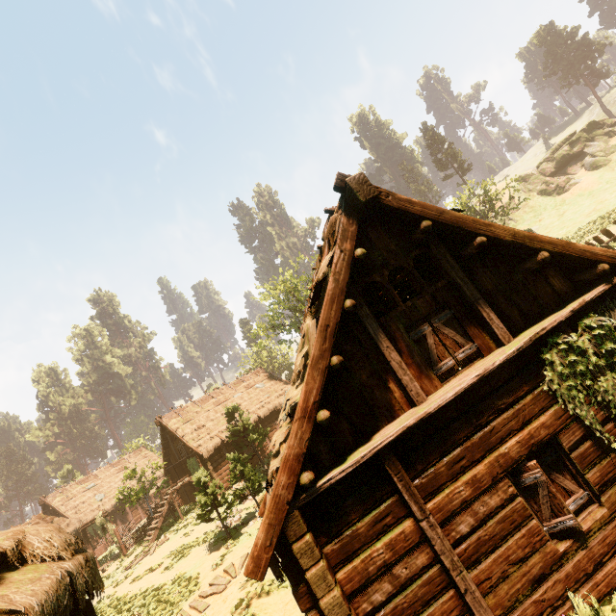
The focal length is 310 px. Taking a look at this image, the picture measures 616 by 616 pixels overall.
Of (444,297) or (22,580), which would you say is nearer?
(22,580)

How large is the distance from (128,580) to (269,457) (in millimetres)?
12396

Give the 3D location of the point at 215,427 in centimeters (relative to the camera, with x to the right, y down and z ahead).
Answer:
(-812, 1048, 2694)

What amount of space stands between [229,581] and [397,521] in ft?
33.5

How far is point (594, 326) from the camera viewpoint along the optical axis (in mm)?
5684

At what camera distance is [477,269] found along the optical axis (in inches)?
247

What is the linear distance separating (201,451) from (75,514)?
2051 centimetres

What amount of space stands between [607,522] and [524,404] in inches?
82.1

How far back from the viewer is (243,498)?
1717 cm

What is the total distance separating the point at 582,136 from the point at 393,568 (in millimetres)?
56536

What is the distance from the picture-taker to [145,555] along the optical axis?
19.2 m

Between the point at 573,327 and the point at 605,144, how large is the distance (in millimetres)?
49765

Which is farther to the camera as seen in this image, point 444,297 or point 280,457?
point 444,297

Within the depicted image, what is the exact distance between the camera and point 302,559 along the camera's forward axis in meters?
4.34

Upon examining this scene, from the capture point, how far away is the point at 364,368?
5.62 metres

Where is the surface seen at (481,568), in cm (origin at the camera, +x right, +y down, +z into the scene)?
(262, 392, 464)

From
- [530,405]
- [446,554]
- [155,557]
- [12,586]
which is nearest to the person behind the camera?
[12,586]

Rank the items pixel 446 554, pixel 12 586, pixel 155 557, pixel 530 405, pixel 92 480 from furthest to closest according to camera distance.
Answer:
pixel 92 480 → pixel 155 557 → pixel 530 405 → pixel 446 554 → pixel 12 586

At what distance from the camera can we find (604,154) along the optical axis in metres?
37.6

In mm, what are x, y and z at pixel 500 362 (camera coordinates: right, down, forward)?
(3297, 934, 5289)

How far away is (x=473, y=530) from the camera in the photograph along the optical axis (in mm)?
4762

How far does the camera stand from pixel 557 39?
193 ft

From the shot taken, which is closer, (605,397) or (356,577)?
(356,577)
